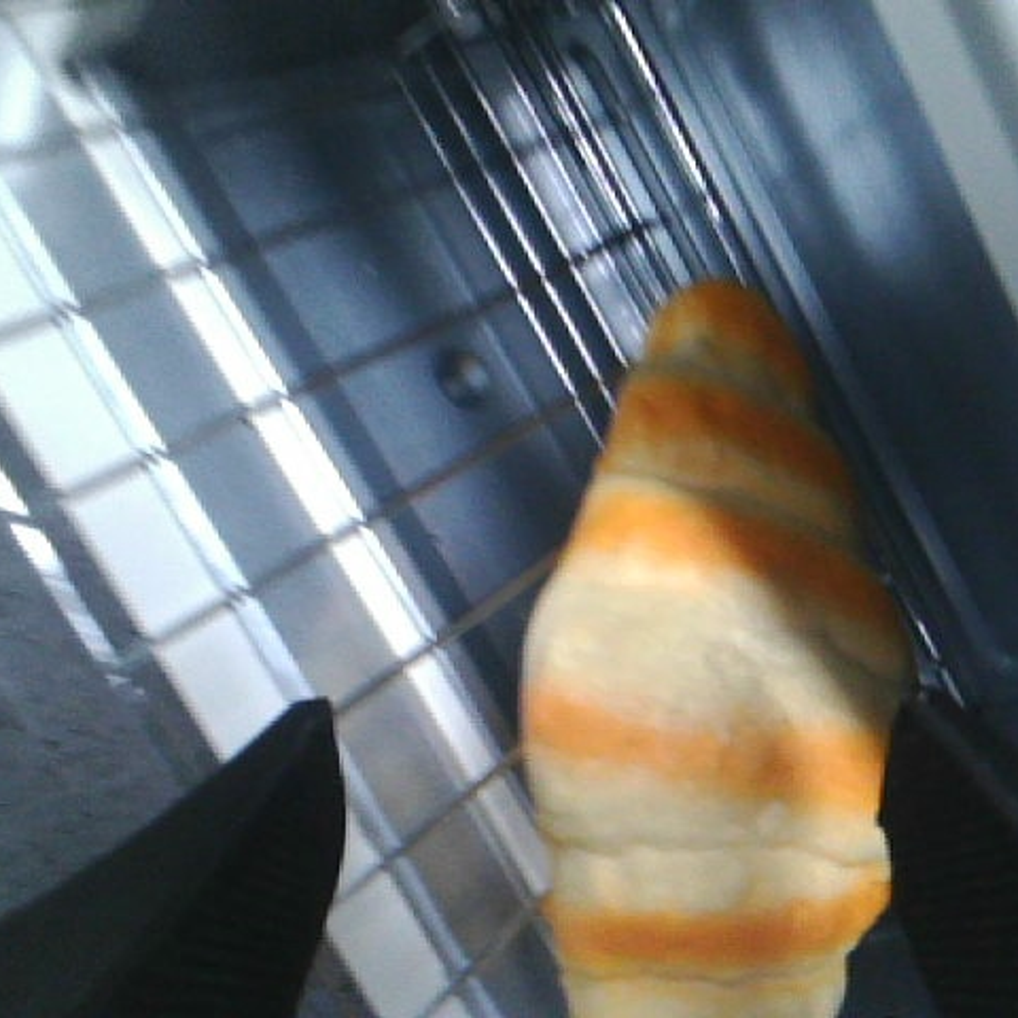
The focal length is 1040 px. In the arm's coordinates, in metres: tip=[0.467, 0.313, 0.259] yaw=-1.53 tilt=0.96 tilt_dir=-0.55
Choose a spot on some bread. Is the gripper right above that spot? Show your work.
Bread: pixel (717, 652)
Spot straight below the gripper: (294, 837)
Gap right in the image ≈ 0.030 m
Gap up in the image ≈ 0.021 m
Image right, in the arm's axes = (cos(yaw), sin(yaw)) = (cos(-1.53), sin(-1.53)) = (0.041, -0.999)
Image up, in the arm's axes = (-sin(yaw), cos(yaw)) = (0.999, 0.041)
Move = gap right × image right + gap up × image up = 0.030 × (0.041, -0.999) + 0.021 × (0.999, 0.041) = (0.022, -0.029) m
Goal = tip + move = (0.467, 0.313) + (0.022, -0.029) = (0.489, 0.284) m
Length of the move = √(0.022² + (-0.029)²) = 0.036 m
Lined up (within 0.02 m)? 0.036 ≥ 0.02, so no
